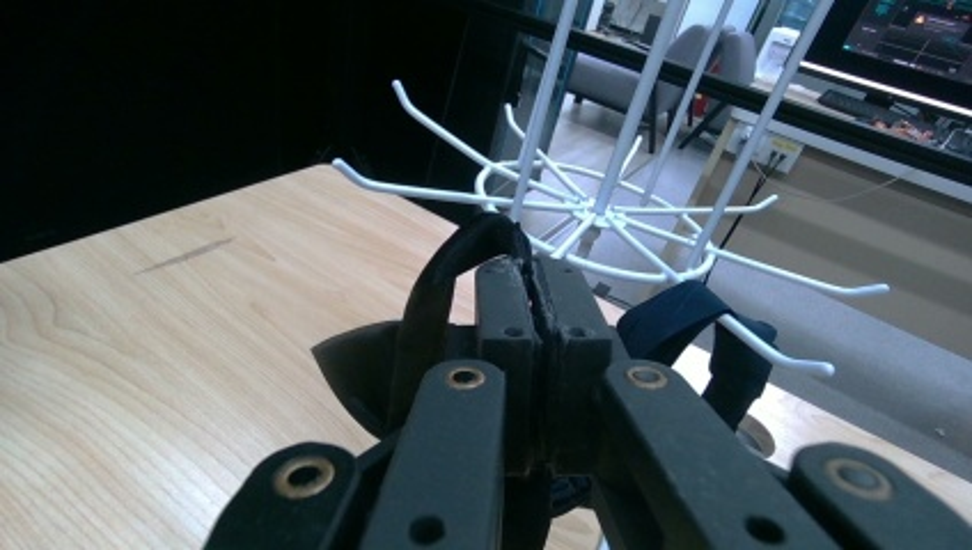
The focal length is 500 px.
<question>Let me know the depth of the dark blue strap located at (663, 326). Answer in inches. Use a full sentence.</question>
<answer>The distance from the camera to the dark blue strap located at (663, 326) is 6.2 in.</answer>
